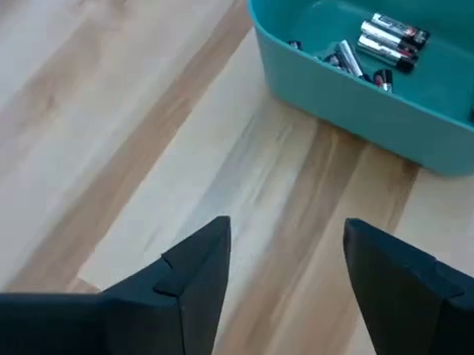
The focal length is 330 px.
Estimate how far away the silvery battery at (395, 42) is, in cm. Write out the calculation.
Actual size ≈ 4.9 cm
Edge pixels: (361, 25), (415, 52)
Size in the image = √((415 − 361)² + (52 − 25)²) = 60 px
Distance from the camera = focal length × actual size / size in the image = 330 × 4.9 / 60 = 27.0 cm
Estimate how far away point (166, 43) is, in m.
0.280
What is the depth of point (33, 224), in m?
0.228
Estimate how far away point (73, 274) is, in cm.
21.7
